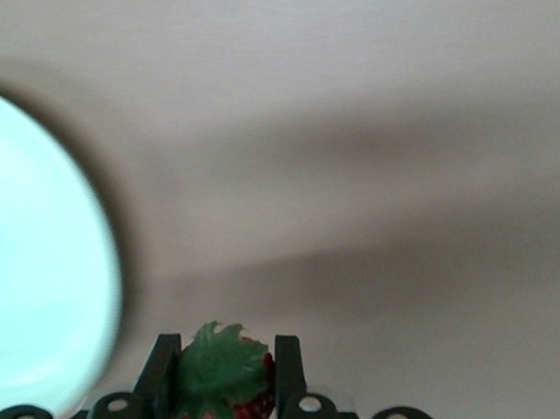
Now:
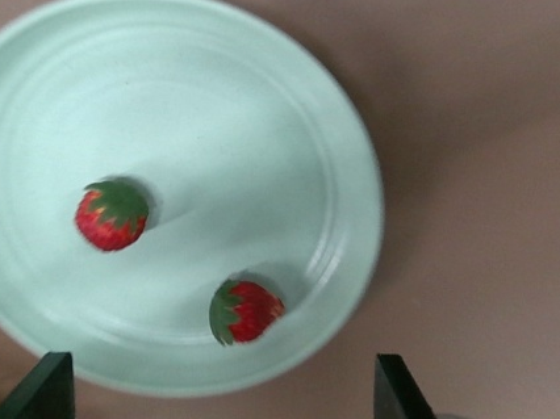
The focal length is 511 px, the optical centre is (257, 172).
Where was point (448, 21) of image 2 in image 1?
[207, 148]
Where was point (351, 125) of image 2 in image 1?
[98, 219]
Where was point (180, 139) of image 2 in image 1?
out of view
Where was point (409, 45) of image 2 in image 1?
[173, 161]
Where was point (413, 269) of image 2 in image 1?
hidden
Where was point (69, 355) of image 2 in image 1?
on the gripper
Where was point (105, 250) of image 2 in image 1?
out of view
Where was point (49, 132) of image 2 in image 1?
out of view
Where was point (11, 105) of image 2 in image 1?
out of view
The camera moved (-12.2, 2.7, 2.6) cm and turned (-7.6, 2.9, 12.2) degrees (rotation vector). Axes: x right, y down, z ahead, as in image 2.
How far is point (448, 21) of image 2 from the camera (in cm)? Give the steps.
In image 1: (207, 148)
Lens distortion: small
Without the rotation = (207, 148) rotated by (7.6, -2.9, -12.2) degrees = (169, 94)
Parallax in x = 169 − 448 = -279 px
Pixels from centre = 169 − 257 = -88 px
Depth = (focal length × move right − pixels from centre × move ahead) / parallax = (511 × (-12.2) − (-88) × 2.6) / (-279) = (-6234.2 − (-228.8)) / (-279) = -6005.4 / (-279) = 21.5 cm
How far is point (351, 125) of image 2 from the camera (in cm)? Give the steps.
In image 1: (98, 219)
Lens distortion: small
Without the rotation = (98, 219) rotated by (7.6, -2.9, -12.2) degrees = (77, 187)
Parallax in x = 77 − 351 = -274 px
Pixels from centre = 77 − 257 = -180 px
Depth = (focal length × move right − pixels from centre × move ahead) / parallax = (511 × (-12.2) − (-180) × 2.6) / (-274) = (-6234.2 − (-468)) / (-274) = -5766.2 / (-274) = 21.0 cm
